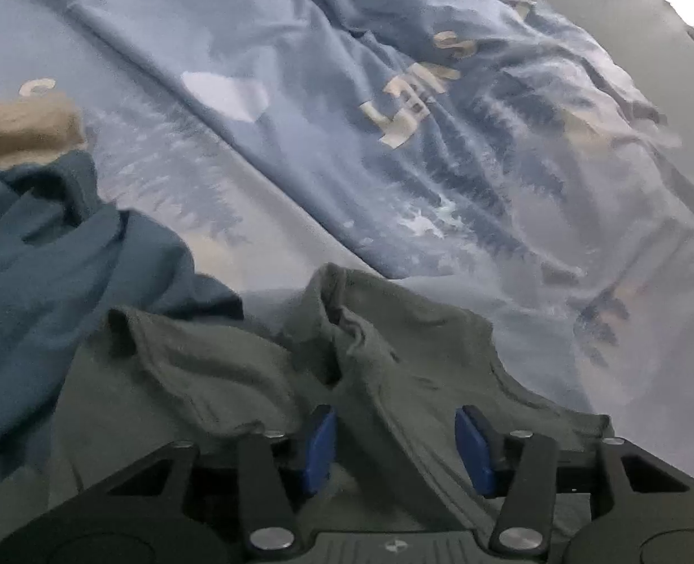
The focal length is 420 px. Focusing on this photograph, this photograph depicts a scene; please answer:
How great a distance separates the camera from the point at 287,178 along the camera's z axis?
0.341m

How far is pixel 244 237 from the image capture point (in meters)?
0.303

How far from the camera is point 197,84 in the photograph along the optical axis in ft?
1.169

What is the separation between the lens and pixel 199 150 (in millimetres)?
325

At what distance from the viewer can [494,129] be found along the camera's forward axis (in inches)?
19.60

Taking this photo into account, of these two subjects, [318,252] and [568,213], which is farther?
[568,213]

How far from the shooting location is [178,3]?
0.416 m

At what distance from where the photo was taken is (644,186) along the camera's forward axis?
50.0cm

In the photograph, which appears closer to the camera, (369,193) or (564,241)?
(369,193)

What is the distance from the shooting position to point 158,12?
0.397 meters

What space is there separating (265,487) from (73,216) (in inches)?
7.61

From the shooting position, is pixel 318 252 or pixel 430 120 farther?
pixel 430 120

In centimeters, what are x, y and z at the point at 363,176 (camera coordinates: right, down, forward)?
(1.5, -10.6, 41.7)

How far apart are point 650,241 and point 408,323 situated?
18.49 inches

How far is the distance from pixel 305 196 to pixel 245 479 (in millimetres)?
286

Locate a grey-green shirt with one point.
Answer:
(238, 369)

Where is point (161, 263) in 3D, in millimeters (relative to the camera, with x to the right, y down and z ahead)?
(-87, -9, 183)

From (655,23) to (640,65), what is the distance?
0.126m

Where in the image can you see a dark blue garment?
[7, 256]
